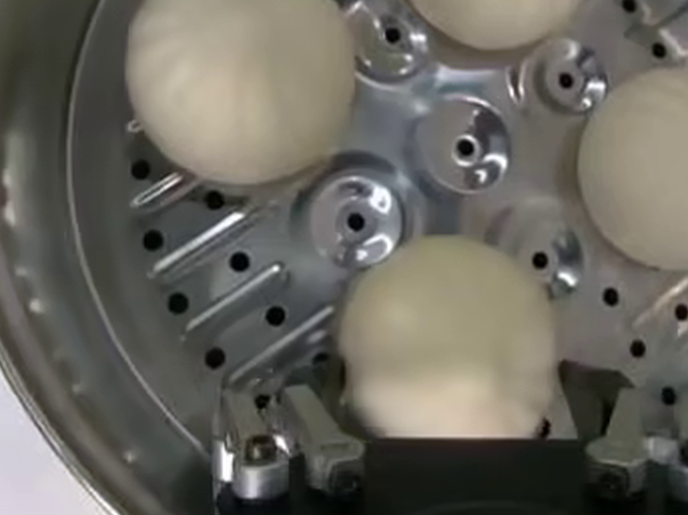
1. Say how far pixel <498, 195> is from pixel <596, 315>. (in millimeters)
63
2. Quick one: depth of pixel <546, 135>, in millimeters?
250
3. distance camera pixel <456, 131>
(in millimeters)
249
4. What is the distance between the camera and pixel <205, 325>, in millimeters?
244
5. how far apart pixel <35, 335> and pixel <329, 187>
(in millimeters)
110
